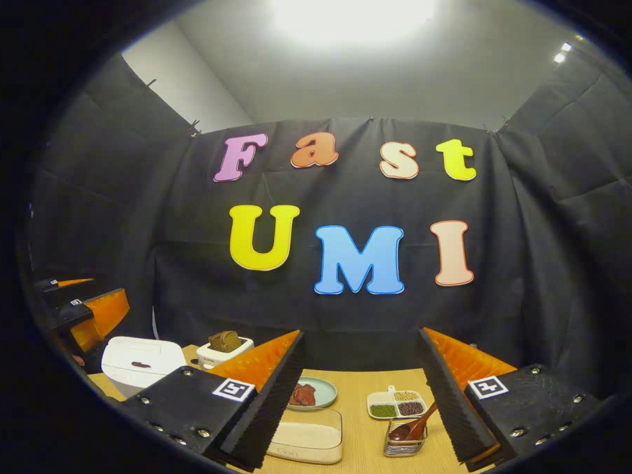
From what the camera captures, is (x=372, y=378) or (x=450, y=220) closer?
(x=372, y=378)

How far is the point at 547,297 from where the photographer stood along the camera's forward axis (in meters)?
0.43

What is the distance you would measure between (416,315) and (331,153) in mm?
906

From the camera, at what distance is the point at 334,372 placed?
26.83 inches

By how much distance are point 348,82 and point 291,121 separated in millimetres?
1264

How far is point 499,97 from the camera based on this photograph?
123.4cm

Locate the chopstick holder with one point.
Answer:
(405, 444)

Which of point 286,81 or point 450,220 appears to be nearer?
point 450,220

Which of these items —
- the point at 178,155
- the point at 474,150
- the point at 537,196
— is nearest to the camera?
the point at 537,196

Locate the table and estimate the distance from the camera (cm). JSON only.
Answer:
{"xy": [358, 384], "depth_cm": 57.8}

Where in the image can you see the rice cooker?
(142, 363)

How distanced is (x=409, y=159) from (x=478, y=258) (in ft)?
2.02

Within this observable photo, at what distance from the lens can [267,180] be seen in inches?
40.02

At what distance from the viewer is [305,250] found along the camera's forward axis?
2.931ft

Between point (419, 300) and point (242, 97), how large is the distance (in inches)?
112.36

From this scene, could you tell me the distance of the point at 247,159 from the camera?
1052 millimetres

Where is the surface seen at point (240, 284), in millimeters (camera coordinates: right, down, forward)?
(-325, 224, 897)

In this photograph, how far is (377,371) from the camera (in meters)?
0.70

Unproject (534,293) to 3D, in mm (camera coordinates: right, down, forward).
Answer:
(762, 240, 488)

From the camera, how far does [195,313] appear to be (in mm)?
893
